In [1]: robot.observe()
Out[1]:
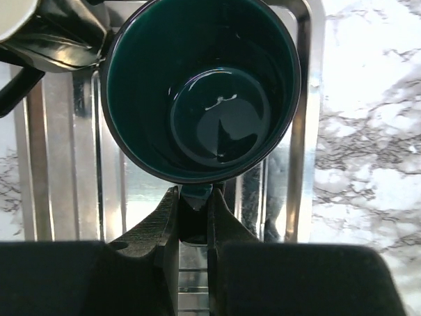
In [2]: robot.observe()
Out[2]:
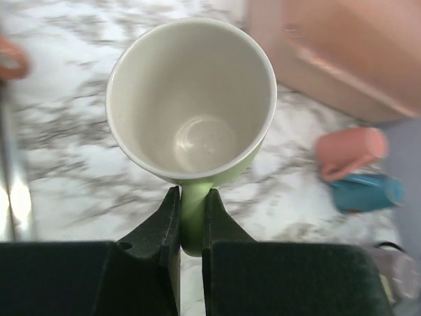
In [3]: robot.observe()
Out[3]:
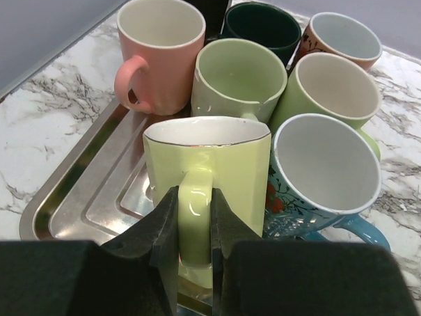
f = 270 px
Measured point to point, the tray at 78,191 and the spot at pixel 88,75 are 0.16 m apart.
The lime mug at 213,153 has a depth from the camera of 0.15 m.
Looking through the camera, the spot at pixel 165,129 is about 0.20 m away.
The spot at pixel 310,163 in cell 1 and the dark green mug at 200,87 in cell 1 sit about 0.14 m from each other.
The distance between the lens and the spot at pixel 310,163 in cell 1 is 0.25 m.
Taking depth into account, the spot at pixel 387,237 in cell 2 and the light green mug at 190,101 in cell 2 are 0.68 m apart.
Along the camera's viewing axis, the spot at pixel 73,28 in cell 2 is 0.35 m out.
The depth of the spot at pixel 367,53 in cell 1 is 0.24 m.
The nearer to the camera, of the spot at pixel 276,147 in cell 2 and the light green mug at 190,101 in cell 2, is the light green mug at 190,101 in cell 2.
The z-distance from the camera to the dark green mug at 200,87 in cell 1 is 0.16 m.
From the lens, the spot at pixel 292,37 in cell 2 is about 0.39 m away.
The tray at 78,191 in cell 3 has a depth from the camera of 0.26 m.
